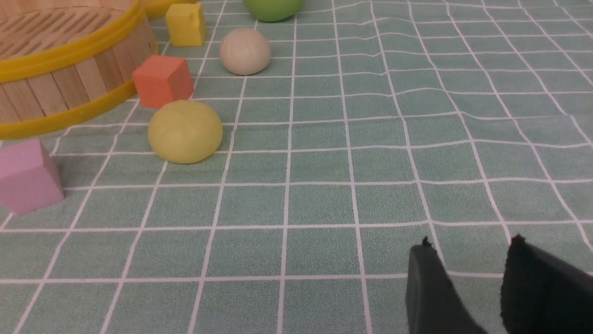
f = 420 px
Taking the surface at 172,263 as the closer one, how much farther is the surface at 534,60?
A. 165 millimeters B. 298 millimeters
A. 165 millimeters
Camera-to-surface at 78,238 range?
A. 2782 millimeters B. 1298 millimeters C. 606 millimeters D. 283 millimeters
D. 283 millimeters
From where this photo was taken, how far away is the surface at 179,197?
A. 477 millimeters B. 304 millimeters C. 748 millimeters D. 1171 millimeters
B. 304 millimeters
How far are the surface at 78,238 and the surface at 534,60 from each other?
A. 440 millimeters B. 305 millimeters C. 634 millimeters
A. 440 millimeters
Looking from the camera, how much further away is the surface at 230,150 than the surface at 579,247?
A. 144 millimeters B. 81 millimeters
B. 81 millimeters
